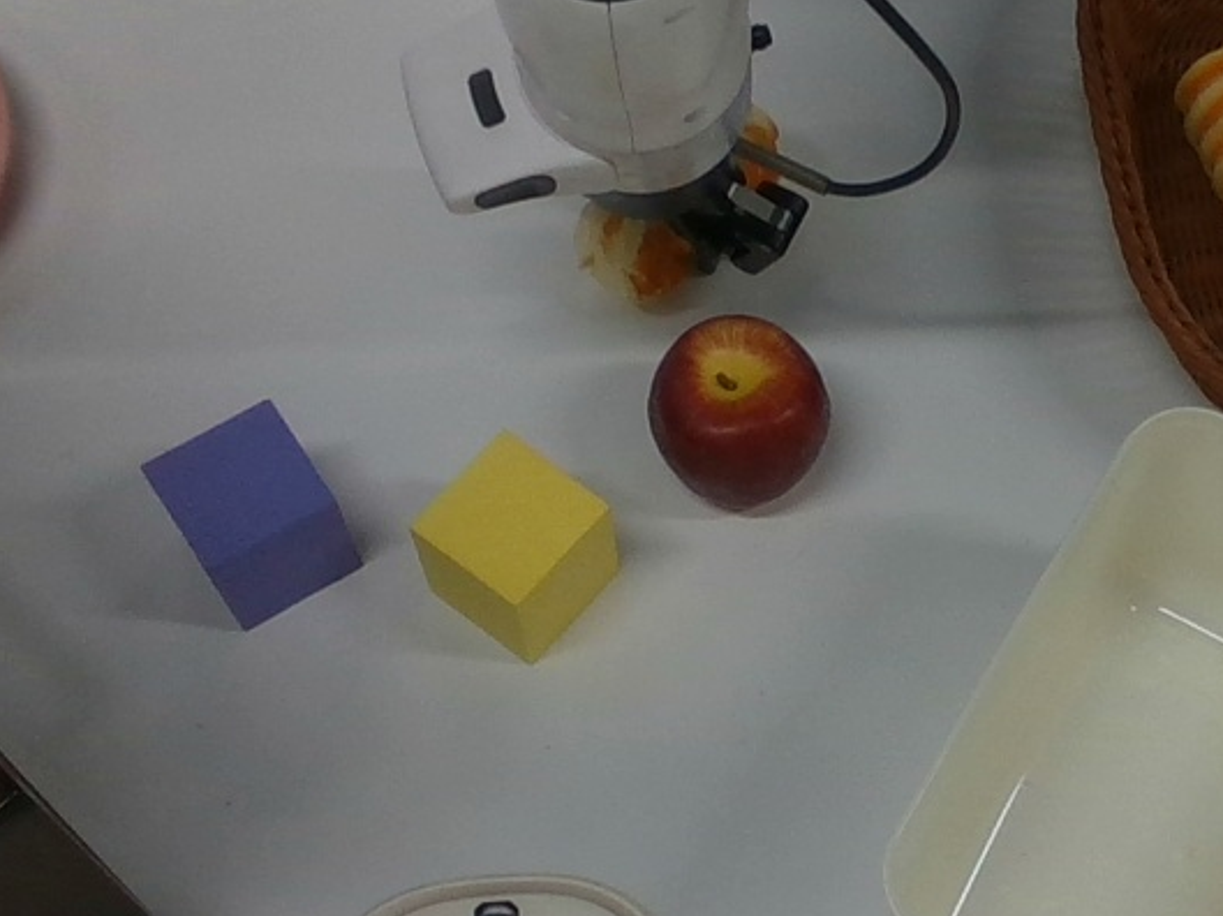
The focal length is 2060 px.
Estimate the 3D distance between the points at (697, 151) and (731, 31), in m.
0.081
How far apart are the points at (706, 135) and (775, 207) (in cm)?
12.6
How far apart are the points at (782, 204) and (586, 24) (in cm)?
24.4
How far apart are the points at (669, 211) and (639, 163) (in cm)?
8.2
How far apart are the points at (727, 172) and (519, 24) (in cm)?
19.1
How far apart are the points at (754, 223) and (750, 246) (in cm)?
1.0
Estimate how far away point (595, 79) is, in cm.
68.1
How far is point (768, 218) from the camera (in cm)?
88.2
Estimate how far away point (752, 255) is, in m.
0.910
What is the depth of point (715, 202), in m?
0.870
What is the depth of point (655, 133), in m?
0.740
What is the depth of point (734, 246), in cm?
93.0
